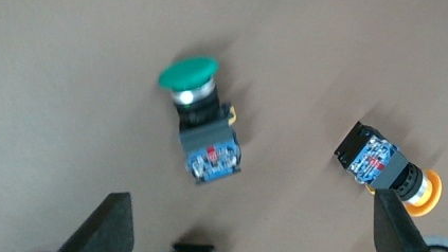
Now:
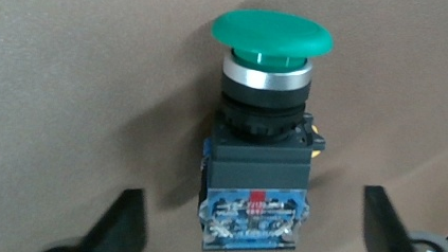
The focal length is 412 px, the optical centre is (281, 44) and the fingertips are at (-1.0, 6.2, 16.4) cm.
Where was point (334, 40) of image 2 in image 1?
[218, 64]
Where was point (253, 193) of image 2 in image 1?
[207, 149]
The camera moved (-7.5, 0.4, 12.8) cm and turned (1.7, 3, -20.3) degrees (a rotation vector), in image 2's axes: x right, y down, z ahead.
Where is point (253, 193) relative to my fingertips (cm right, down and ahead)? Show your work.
Match in image 1: (207, 149)
Lens distortion: small
With the camera's turn undone = (207, 149) rotated by (-1.7, -3, 20.3) degrees = (150, 127)
Parallax in x = 150 - 253 = -103 px
Pixels from centre = 150 - 281 = -131 px
Depth = (focal length * move right - pixels from centre * move ahead) / parallax = (412 * (-7.5) - (-131) * 12.8) / (-103) = (-3090 - (-1676.8)) / (-103) = -1413.2 / (-103) = 13.7 cm
Right of the camera = (x - centre x) * depth / focal length = (253 - 281) * 13.7 / 412 = -0.9 cm
Down from the camera = (y - centre y) * depth / focal length = (193 - 44) * 13.7 / 412 = 5.0 cm
From the fingertips = (right, down, depth) - fingertips = (-0.9, 5.0, 13.7) - (-1.0, 6.2, 16.4) = (0.1, -1.2, -2.7) cm
Between the fingers? maybe
